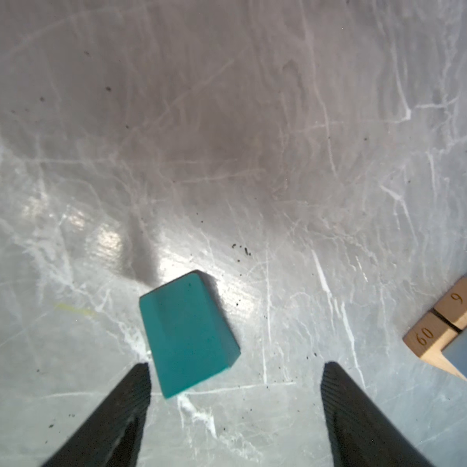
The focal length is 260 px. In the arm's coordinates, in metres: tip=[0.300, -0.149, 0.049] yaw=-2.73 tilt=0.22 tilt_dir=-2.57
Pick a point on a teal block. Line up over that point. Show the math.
Teal block: at (195, 349)
Spot straight below the gripper: (228, 354)
Error right in the image: about -0.013 m
Error up in the image: about 0.001 m
Image right, in the arm's axes = (cos(yaw), sin(yaw)) = (cos(-2.73), sin(-2.73)) = (-0.916, -0.400)
Image up, in the arm's axes = (-sin(yaw), cos(yaw)) = (0.400, -0.916)
Move = error right * image right + error up * image up = -0.013 * (-0.916, -0.400) + 0.001 * (0.400, -0.916) = (0.012, 0.004) m
Goal = tip + move = (0.300, -0.149) + (0.012, 0.004) = (0.312, -0.145) m
Distance to move = sqrt(0.012^2 + 0.004^2) = 0.013 m
Lined up before moving (within 0.02 m)? 0.013 < 0.02, so yes
